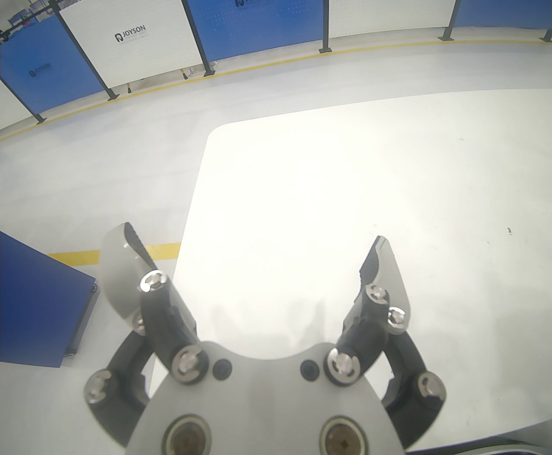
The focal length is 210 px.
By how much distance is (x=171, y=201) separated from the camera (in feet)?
4.85

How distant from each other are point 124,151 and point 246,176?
2.24 meters

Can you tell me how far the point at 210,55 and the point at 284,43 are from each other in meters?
1.01

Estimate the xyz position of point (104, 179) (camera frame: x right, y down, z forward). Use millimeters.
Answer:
(-1488, -436, 1812)

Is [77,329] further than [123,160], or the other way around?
[123,160]

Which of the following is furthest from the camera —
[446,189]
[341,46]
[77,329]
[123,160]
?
[341,46]

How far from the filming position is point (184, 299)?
0.28 meters

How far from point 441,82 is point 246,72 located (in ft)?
7.13

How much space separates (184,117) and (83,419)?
248.3cm

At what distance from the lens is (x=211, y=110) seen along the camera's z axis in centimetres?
217.0

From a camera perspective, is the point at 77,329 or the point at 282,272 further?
the point at 77,329

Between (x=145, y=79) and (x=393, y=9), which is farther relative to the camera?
(x=145, y=79)

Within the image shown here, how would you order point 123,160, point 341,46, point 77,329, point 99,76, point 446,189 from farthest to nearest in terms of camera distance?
point 99,76 → point 341,46 → point 123,160 → point 77,329 → point 446,189

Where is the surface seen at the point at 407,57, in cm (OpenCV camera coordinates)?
(152.1, -184.4, 209.4)

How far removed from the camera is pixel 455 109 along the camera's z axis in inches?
16.75

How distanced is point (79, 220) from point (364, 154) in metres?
2.04

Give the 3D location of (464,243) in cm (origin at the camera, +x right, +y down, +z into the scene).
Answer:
(26.1, 2.2, 26.1)

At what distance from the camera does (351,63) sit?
2.23m

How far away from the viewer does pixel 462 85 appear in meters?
1.67

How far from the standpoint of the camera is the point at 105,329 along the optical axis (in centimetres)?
102.0

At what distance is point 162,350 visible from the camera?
0.213 feet

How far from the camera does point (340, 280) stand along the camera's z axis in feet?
0.86

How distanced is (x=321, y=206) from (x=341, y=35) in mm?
3242
